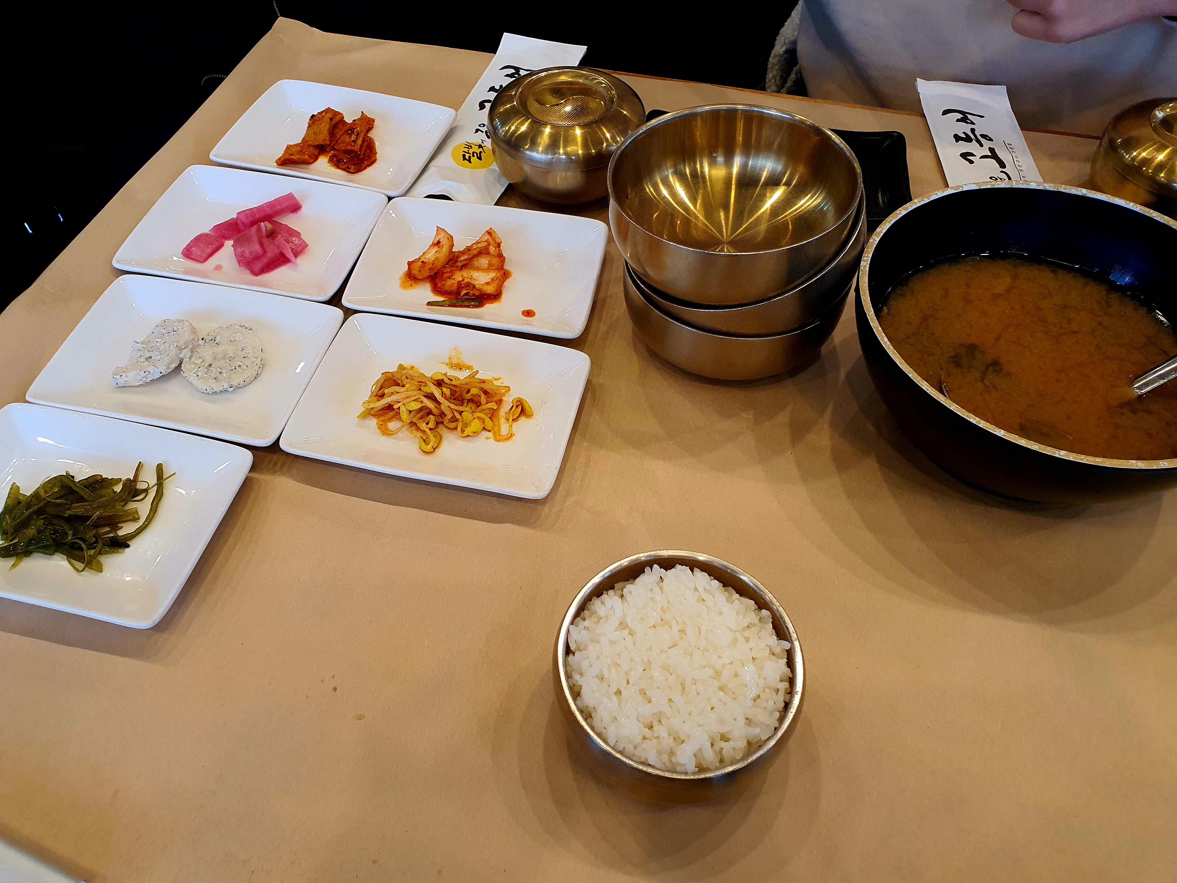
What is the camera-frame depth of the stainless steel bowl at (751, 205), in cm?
51.5
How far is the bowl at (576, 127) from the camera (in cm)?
65.8
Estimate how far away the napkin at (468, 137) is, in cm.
71.3
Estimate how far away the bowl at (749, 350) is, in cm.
56.8
